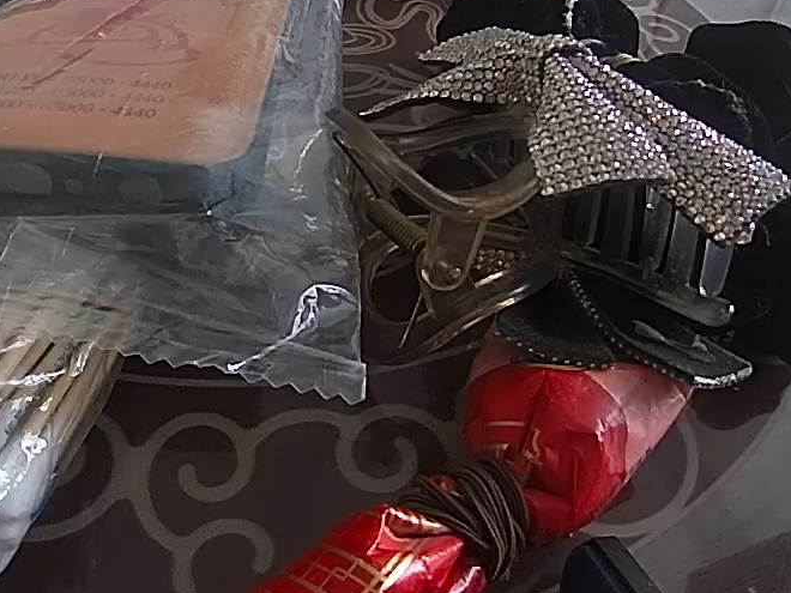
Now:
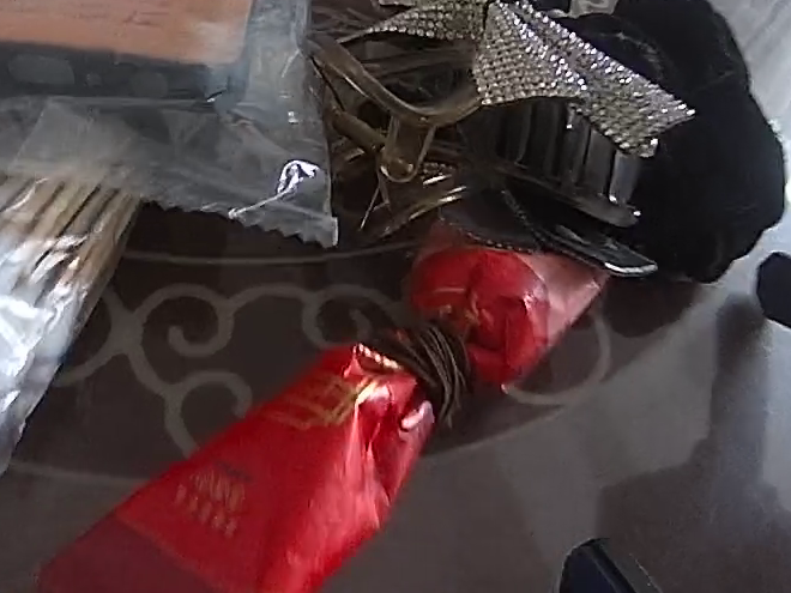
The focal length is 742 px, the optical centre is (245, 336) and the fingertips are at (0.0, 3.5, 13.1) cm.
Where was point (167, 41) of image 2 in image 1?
[161, 136]
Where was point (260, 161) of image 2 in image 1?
[271, 286]
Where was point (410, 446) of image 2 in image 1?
out of view
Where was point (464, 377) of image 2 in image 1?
[522, 530]
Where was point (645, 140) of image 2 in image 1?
[742, 227]
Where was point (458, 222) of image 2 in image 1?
[517, 333]
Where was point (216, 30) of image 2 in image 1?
[222, 117]
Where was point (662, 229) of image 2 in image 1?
[757, 314]
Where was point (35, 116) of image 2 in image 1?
[2, 241]
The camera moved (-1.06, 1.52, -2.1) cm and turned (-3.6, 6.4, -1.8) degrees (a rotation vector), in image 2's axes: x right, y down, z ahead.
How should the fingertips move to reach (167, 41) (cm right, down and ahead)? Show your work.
Match in image 1: (161, 136)
Lens distortion: large, but it mostly cancels out here
Corrected for the turn = (161, 136) rotated by (3.6, -6.4, 1.8) degrees = (80, 77)
Parallax in x = 80 − 167 = -87 px
Pixels from centre = 80 − 245 = -165 px
Depth = (focal length × move right − pixels from centre × move ahead) ÷ parallax = (742 × (-1.06) − (-165) × (-2.1)) ÷ (-87) = (-786.52 − 346.5) ÷ (-87) = -1133.02 ÷ (-87) = 13.0 cm
Right of the camera ≈ -1.5 cm
Down from the camera ≈ -5.5 cm
Offset = (right, down, depth) − fingertips = (-1.5, -5.5, 13.0) − (0.0, 3.5, 13.1) = (-1.5, -9.0, -0.1) cm
Would closing now pinch that exact spot? no
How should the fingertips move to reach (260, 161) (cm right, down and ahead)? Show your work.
Match in image 1: (271, 286)
Lens distortion: small
Corrected for the turn = (271, 286) rotated by (3.6, -6.4, 1.8) degrees = (190, 238)
Parallax in y = 238 − 161 = 77 px
Pixels from centre = 238 − 336 = -98 px
Depth = (focal length × move down − pixels from centre × move ahead) ÷ parallax = (742 × 1.52 − (-98) × (-2.1)) ÷ 77 = (1127.84 − 205.8) ÷ 77 = 922.04 ÷ 77 = 12.0 cm
Right of the camera = (x − centre x) × depth ÷ focal length = (260 − 245) × 12.0 ÷ 742 = 0.2 cm
Down from the camera = (y − centre y) × depth ÷ focal length = (161 − 336) × 12.0 ÷ 742 = -2.8 cm
Offset = (right, down, depth) − fingertips = (0.2, -2.8, 12.0) − (0.0, 3.5, 13.1) = (0.2, -6.3, -1.1) cm
Would closing now pinch that exact spot? no
